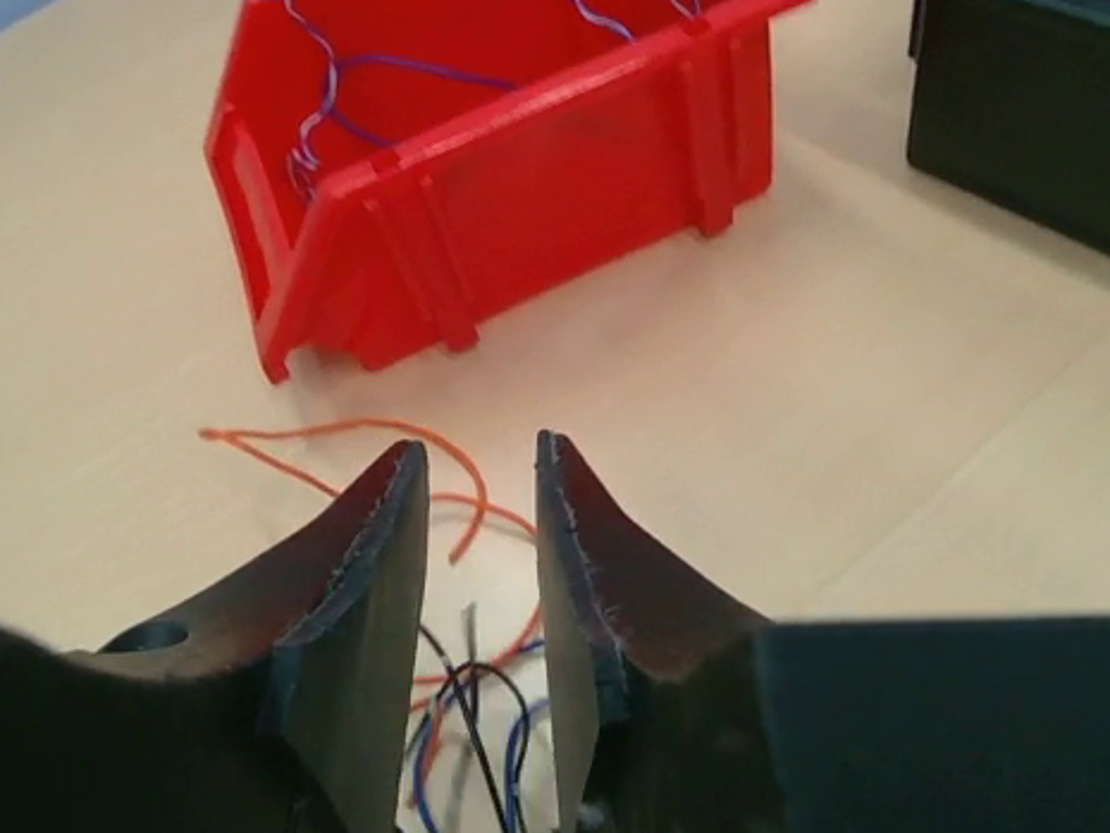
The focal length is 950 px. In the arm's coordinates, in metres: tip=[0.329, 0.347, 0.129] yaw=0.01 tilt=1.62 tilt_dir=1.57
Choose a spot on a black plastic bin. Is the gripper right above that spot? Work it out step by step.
Black plastic bin: pixel (1089, 46)
Going straight down, the gripper lands at: (579, 708)
Offset right in the picture ≈ 0.142 m
Offset up in the picture ≈ 0.117 m
Picture right, in the arm's axes = (cos(yaw), sin(yaw)) = (cos(0.01), sin(0.01)) = (1.000, 0.010)
Picture up, in the arm's axes = (-sin(yaw), cos(yaw)) = (-0.010, 1.000)
Move = offset right × picture right + offset up × picture up = 0.142 × (1.000, 0.010) + 0.117 × (-0.010, 1.000) = (0.141, 0.118) m
Target = tip + move = (0.329, 0.347) + (0.141, 0.118) = (0.470, 0.465) m
Length of the move = √(0.141² + 0.118²) = 0.184 m
Lined up (within 0.02 m)? 0.184 ≥ 0.02, so no
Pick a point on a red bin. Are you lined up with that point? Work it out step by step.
Red bin: pixel (495, 194)
Going straight down, the gripper lands at: (579, 708)
Offset right in the picture ≈ -0.008 m
Offset up in the picture ≈ 0.118 m
Picture right, in the arm's axes = (cos(yaw), sin(yaw)) = (cos(0.01), sin(0.01)) = (1.000, 0.010)
Picture up, in the arm's axes = (-sin(yaw), cos(yaw)) = (-0.010, 1.000)
Move = offset right × picture right + offset up × picture up = -0.008 × (1.000, 0.010) + 0.118 × (-0.010, 1.000) = (-0.009, 0.118) m
Target = tip + move = (0.329, 0.347) + (-0.009, 0.118) = (0.320, 0.465) m
Length of the move = √((-0.009)² + 0.118²) = 0.118 m
Lined up (within 0.02 m)? 0.118 ≥ 0.02, so no
